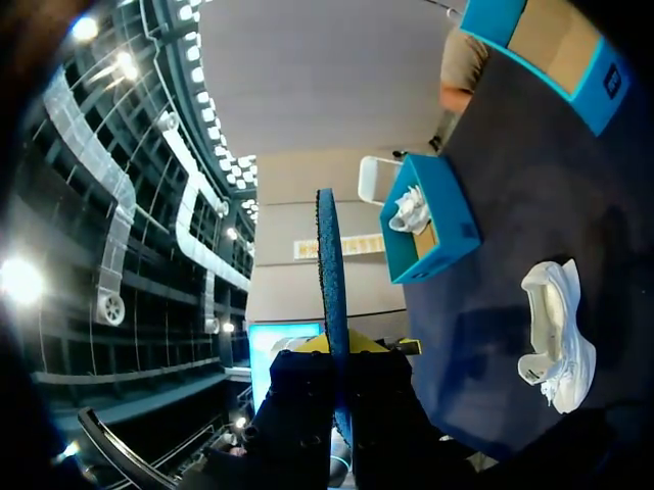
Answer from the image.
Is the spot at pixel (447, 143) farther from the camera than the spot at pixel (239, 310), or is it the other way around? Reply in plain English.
That's the spot at pixel (239, 310).
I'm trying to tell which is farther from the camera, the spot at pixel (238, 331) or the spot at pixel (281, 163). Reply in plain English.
The spot at pixel (238, 331).
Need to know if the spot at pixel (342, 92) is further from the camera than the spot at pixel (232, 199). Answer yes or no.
No.
